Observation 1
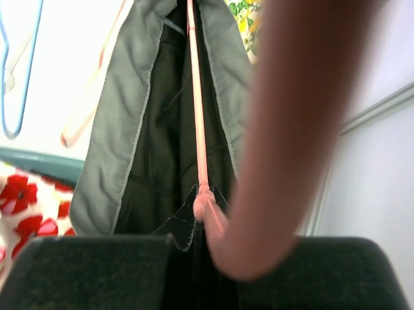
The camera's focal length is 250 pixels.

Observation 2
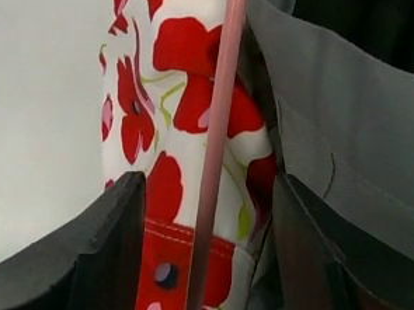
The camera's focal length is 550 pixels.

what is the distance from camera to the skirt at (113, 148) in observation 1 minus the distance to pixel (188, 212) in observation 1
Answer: about 10.2cm
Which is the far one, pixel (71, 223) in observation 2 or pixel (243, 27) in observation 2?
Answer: pixel (243, 27) in observation 2
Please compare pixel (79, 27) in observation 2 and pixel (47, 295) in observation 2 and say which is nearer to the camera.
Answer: pixel (47, 295) in observation 2
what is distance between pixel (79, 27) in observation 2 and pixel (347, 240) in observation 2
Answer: about 47.1cm
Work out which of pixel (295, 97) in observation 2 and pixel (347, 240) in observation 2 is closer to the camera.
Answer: pixel (347, 240) in observation 2
